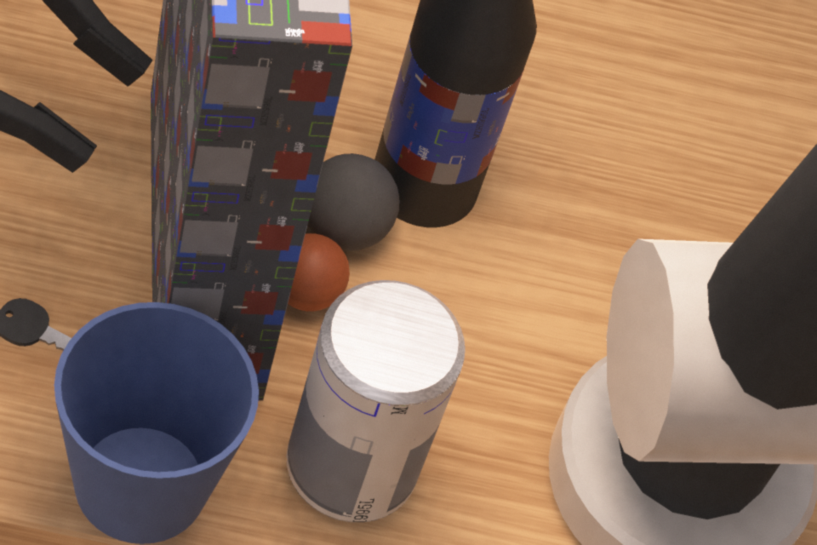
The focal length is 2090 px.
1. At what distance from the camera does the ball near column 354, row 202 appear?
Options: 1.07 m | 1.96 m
1.07 m
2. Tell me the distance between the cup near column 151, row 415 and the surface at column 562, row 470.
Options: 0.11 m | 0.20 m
0.20 m
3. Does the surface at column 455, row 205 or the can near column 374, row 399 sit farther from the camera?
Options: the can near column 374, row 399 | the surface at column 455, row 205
the surface at column 455, row 205
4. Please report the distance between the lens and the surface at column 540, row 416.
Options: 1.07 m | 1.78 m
1.07 m
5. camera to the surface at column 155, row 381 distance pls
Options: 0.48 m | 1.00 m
1.00 m
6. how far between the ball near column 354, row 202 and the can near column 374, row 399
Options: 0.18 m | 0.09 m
0.18 m
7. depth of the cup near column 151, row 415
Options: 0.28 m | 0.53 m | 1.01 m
1.01 m
